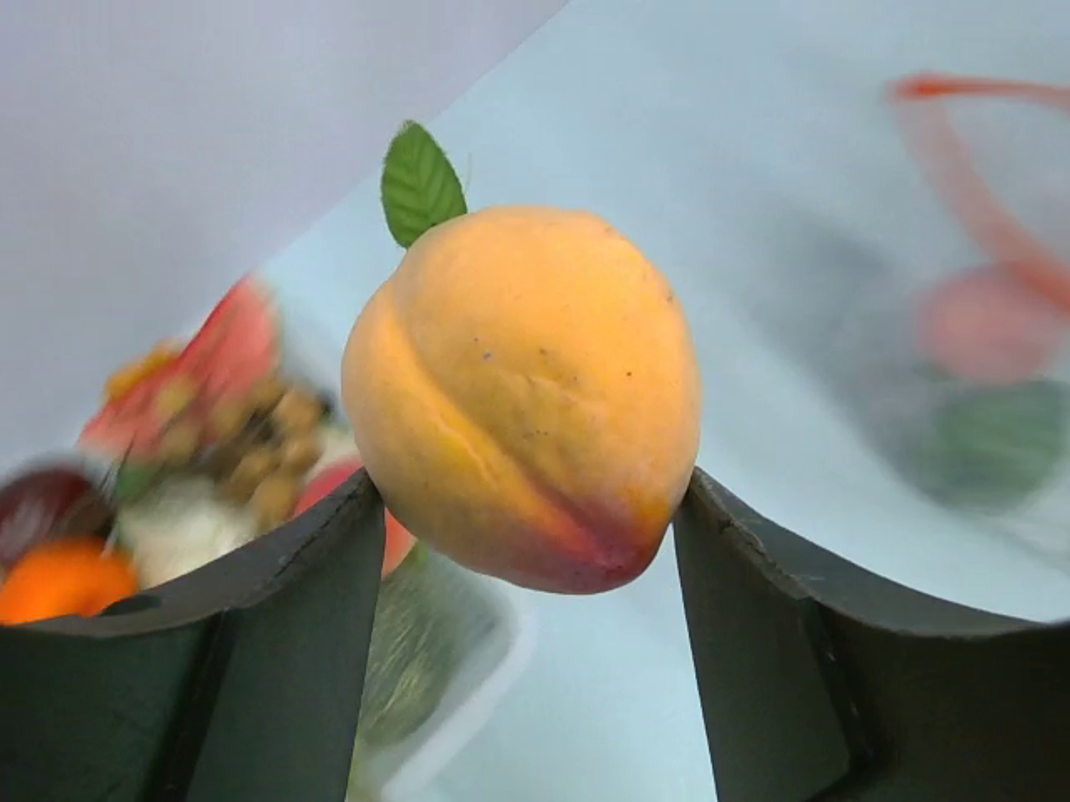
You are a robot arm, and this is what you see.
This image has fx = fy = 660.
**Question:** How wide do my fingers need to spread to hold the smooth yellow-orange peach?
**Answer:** 6.9 centimeters

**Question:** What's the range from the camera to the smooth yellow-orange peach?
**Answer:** 10.6 centimeters

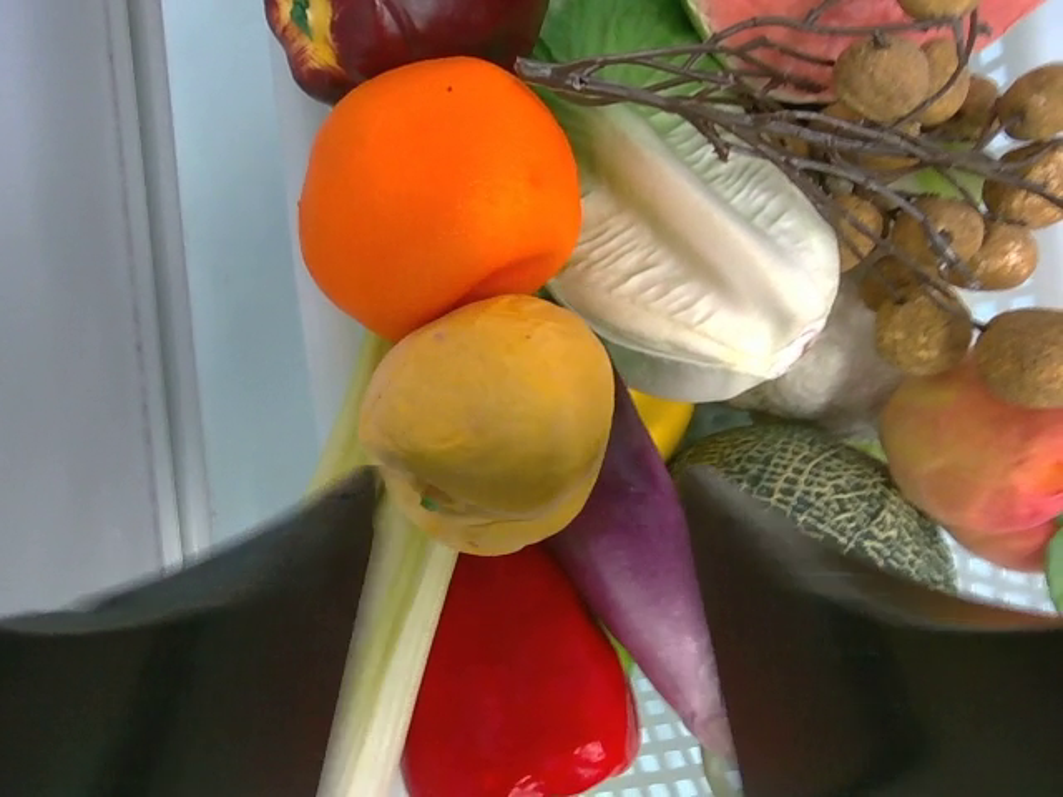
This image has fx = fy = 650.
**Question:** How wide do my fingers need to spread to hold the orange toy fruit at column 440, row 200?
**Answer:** 6.9 centimeters

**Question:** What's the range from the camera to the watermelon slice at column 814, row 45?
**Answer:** 16.9 centimeters

